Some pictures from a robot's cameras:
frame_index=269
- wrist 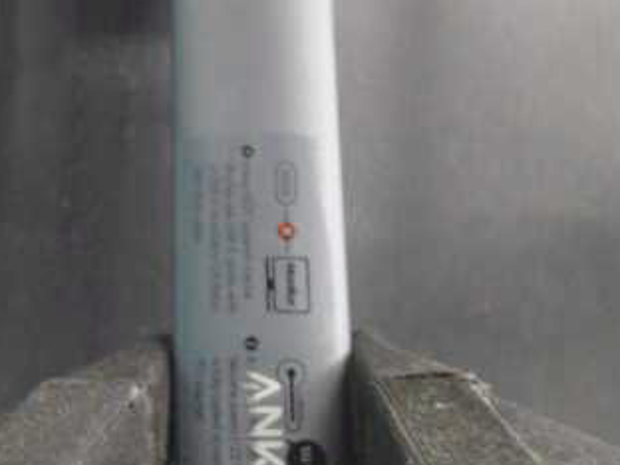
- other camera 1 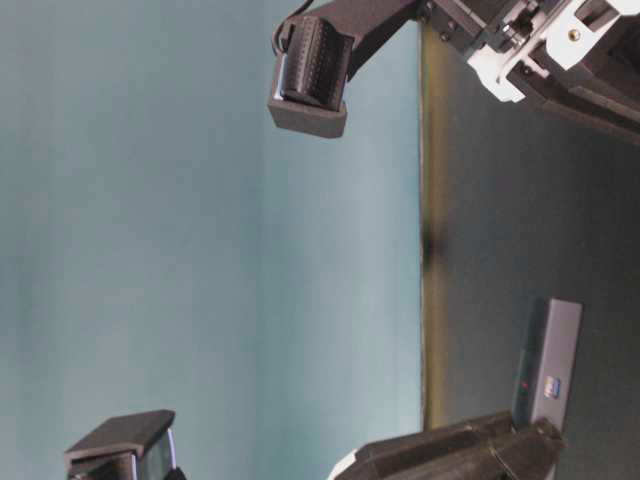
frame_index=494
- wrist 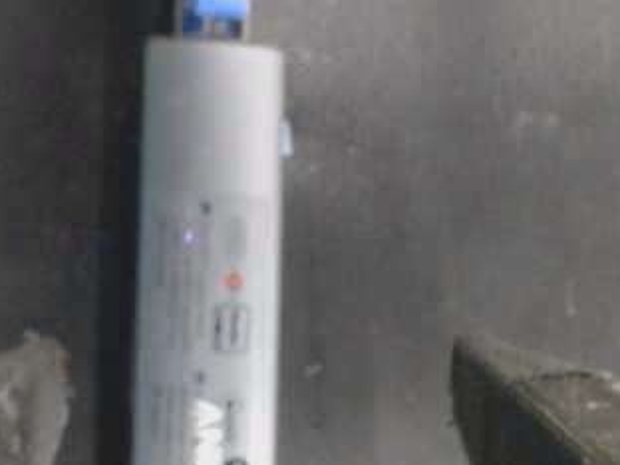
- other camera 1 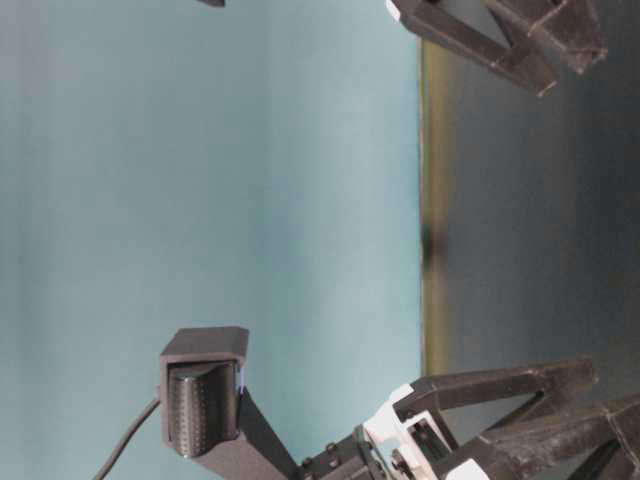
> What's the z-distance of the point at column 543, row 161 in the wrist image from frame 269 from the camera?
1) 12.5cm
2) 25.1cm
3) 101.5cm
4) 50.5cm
2)
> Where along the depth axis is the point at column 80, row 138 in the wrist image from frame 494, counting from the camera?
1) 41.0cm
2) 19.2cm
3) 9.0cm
2)
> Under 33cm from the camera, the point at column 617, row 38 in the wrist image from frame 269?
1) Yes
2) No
1)
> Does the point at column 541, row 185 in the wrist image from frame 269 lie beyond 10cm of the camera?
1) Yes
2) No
1)
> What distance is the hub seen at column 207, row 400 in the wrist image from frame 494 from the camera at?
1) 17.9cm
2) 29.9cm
1)
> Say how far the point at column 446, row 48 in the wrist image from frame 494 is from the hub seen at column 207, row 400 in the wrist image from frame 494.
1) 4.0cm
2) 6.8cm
2)
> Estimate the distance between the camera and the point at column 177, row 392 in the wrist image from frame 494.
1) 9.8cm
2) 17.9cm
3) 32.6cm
2)
